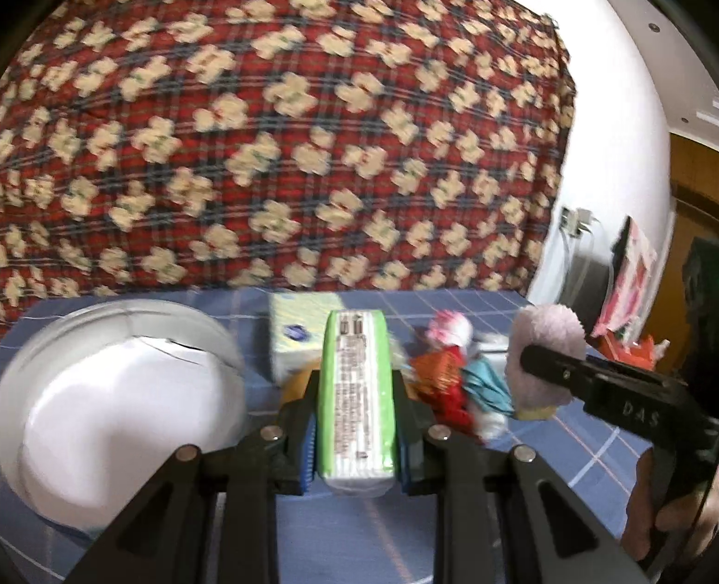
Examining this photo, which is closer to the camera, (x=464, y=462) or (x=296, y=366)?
(x=464, y=462)

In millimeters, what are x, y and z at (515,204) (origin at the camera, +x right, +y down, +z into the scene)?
(400, -231, 626)

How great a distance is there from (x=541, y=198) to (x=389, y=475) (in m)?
0.792

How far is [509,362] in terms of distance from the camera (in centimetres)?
17.1

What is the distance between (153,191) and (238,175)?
0.137 m

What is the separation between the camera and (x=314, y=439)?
0.081 metres

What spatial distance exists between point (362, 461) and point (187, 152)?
1.418 feet

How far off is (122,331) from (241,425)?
0.773ft

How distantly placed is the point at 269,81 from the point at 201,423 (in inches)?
17.40

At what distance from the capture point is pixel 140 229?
33.6cm

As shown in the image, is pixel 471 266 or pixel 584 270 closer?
pixel 471 266

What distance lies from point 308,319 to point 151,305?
0.627 ft

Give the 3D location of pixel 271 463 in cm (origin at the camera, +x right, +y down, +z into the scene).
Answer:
(-2.4, 4.7, 6.5)

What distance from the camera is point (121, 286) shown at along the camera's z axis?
0.365 m

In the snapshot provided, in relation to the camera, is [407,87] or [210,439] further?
[407,87]

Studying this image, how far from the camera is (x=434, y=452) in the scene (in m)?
0.070

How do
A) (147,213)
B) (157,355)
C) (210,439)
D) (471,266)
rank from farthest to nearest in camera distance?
(471,266) > (147,213) > (157,355) > (210,439)

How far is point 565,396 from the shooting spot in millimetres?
137

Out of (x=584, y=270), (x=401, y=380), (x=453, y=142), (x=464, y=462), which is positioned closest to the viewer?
(x=464, y=462)

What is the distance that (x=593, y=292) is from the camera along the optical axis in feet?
2.827

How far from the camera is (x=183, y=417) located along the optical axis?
198 millimetres

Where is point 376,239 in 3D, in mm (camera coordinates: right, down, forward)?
(33, -100, 533)

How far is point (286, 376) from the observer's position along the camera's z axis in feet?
0.892
